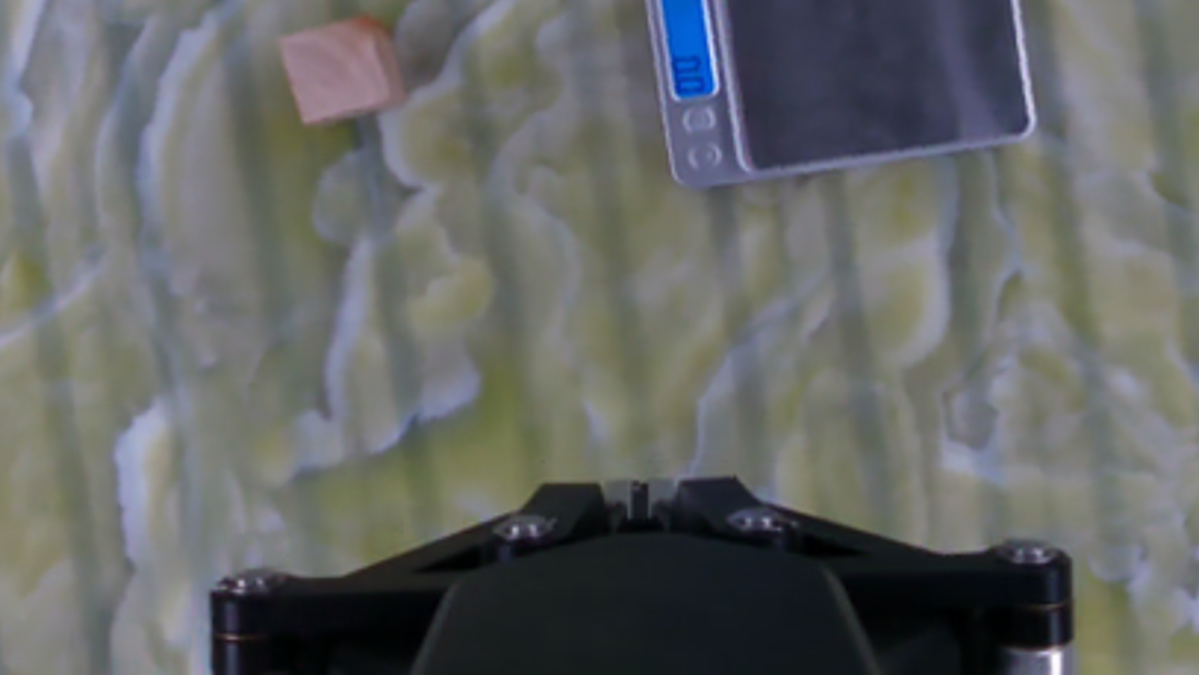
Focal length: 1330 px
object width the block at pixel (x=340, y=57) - 3.5 cm
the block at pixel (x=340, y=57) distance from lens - 44.1 cm
